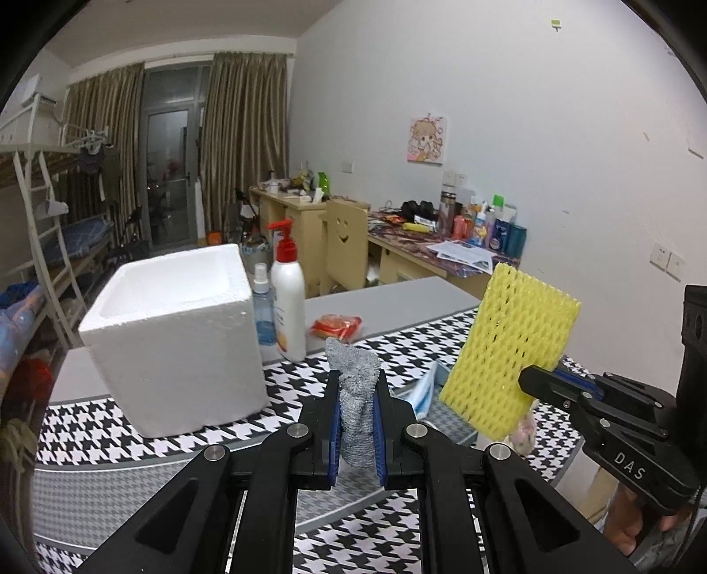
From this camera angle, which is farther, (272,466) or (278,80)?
(278,80)

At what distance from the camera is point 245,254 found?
7.784 ft

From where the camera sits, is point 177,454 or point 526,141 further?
point 526,141

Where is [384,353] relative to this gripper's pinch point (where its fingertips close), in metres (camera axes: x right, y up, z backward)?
(0.047, -0.039, -0.296)

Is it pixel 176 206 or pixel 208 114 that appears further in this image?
pixel 176 206

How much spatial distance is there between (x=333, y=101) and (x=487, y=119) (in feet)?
5.761

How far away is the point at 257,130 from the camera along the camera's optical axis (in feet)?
9.491

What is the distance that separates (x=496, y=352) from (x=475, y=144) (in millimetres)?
1393

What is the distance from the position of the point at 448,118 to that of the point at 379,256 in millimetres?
929

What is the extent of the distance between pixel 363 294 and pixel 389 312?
0.089 metres

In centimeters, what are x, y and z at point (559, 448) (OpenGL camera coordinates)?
(27.5, -19.0, -25.2)

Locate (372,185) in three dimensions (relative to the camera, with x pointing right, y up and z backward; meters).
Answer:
(0.132, 0.928, -1.914)

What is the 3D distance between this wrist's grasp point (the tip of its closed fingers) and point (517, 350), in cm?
11.3

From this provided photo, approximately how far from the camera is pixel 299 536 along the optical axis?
0.174 m

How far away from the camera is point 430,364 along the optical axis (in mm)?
409

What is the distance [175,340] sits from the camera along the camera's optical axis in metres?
0.197

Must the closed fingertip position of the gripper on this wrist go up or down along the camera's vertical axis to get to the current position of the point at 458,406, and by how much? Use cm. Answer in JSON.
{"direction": "down", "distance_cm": 3.9}

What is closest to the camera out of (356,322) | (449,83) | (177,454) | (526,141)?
(177,454)

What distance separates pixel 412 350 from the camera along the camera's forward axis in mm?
435

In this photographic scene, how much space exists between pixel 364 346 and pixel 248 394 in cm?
21.7

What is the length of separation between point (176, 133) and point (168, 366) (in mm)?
3900

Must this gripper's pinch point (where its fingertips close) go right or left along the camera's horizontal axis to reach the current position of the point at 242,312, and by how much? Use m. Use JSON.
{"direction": "left", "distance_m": 0.096}

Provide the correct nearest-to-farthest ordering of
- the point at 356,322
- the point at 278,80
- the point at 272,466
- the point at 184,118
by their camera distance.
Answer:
the point at 272,466, the point at 356,322, the point at 184,118, the point at 278,80

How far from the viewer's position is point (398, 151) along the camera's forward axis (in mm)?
1599

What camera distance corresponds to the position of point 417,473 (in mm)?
65

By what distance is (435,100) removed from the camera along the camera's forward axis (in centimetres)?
121.7

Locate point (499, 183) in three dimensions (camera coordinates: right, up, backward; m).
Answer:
(0.696, 0.602, -1.082)
